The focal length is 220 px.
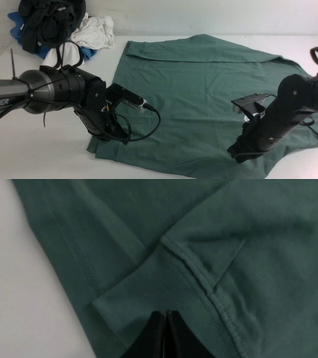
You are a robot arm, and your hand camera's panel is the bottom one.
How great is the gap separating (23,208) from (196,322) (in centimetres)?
12.3

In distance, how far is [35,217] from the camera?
135 millimetres

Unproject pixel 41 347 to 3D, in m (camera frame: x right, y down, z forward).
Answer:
(-0.076, 0.048, 0.144)

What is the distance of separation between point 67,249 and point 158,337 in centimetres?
8.3

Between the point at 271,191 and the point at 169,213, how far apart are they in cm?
5.6

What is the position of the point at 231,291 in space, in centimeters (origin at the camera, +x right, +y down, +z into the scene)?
(4.1, 1.2, 12.7)

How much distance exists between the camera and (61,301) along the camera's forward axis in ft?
0.456

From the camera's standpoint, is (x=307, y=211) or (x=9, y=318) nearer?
(x=307, y=211)

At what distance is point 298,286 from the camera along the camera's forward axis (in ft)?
0.409

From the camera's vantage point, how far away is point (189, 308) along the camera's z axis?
0.419ft

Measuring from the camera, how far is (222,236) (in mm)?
126

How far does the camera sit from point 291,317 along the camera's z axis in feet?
0.413

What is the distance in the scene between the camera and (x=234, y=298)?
0.127m

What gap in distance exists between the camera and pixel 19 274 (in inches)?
5.49

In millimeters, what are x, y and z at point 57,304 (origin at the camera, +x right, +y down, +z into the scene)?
(-64, 20, 139)

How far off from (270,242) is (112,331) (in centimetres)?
10.5

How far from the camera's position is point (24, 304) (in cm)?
14.1

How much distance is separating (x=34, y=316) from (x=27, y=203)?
69 millimetres

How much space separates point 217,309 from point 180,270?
30 mm
